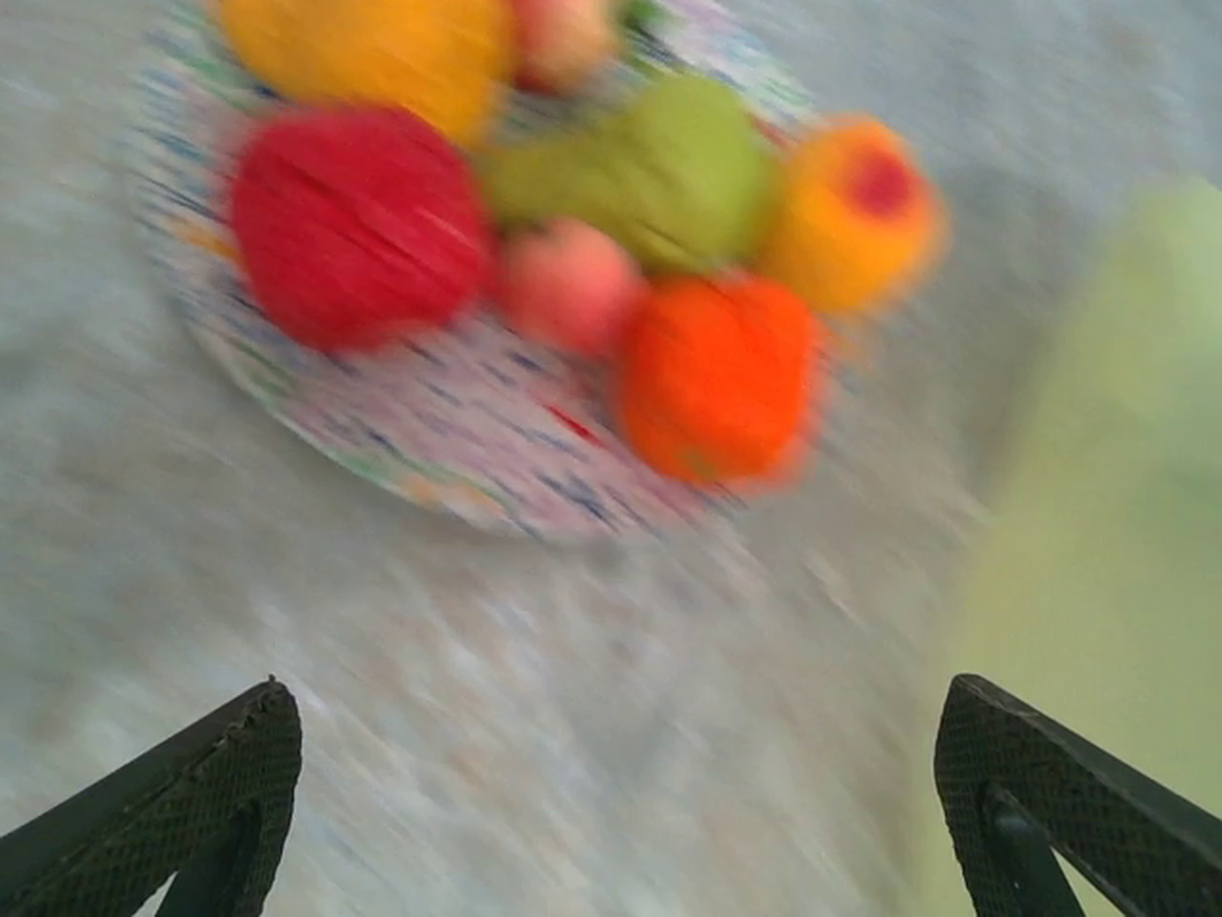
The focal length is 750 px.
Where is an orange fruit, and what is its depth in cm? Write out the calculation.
Pixel: (716, 373)
Edges: (720, 277), (720, 482)
Size in pixels = 482 - 277 = 205 px
True size ≈ 5.7 cm
Depth = focal length * true size / size in pixels = 750 * 5.7 / 205 = 20.9 cm
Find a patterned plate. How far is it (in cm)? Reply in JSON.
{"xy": [440, 449], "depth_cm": 21.8}
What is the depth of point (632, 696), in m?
0.222
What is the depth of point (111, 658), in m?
0.182
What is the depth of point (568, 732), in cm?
21.3
